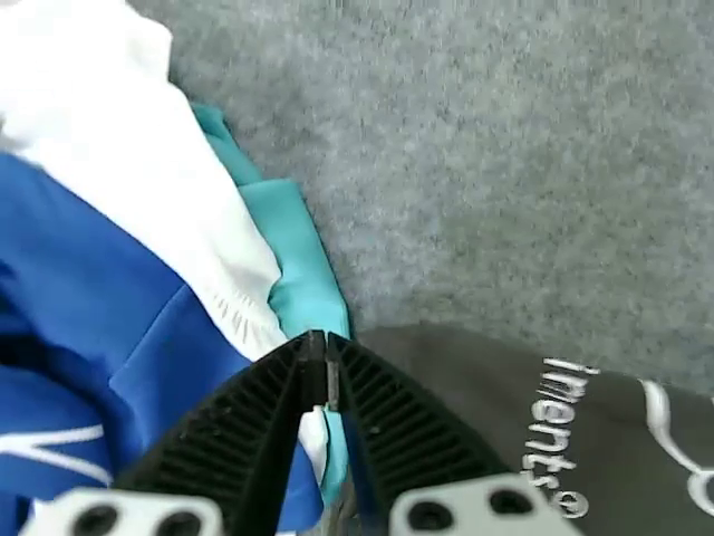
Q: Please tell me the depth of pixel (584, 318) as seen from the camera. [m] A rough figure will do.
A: 0.22 m
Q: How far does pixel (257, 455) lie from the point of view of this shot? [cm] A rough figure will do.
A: 9 cm
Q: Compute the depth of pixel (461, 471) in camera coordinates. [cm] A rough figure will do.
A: 8 cm
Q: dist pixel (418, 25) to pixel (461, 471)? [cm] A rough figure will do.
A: 18 cm
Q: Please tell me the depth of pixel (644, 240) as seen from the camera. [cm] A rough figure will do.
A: 22 cm
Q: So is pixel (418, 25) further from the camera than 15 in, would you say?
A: no
